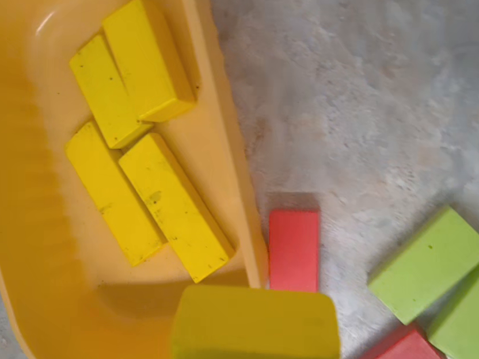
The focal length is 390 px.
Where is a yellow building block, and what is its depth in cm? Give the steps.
Position in the image: (136, 29)
Opposite edges: (119, 71), (176, 49)
Apparent size = sqrt((176 - 119)**2 + (71 - 49)**2) = 61 px
Physical size ~ 3.5 cm
Depth = focal length * physical size / apparent size = 390 * 3.5 / 61 = 22.4 cm
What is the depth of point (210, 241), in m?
0.24
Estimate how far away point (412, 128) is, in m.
0.22
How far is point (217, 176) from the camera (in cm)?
24.9
